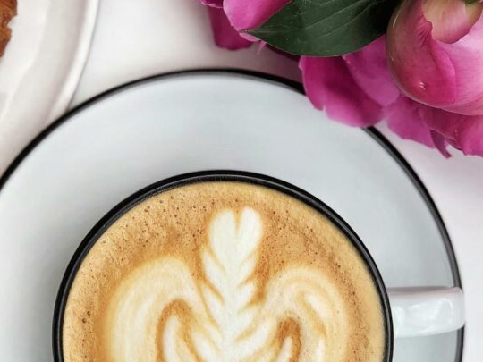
Tell me the distance from the camera to the green leaf at pixel (340,7). (in inches) Format: JSON -> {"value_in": 14.0}
How far does the peony bud at pixel (457,54) sit from the green leaf at pixel (340,7)? (in inches) Format: JSON -> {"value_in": 1.7}
Give me the range from the camera to the surface at (193,154). (in inches) Format: JSON -> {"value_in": 17.0}
How far away from the viewer does the peony bud at pixel (457,54) sit? (in inches) Format: JSON -> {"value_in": 12.9}
How far from the camera would you say the surface at (234,64) is? (in inches) Format: JSON -> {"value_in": 17.3}
Check whether the distance from the camera to the cappuccino cup exceeds 10 in. Format: JSON -> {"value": true}
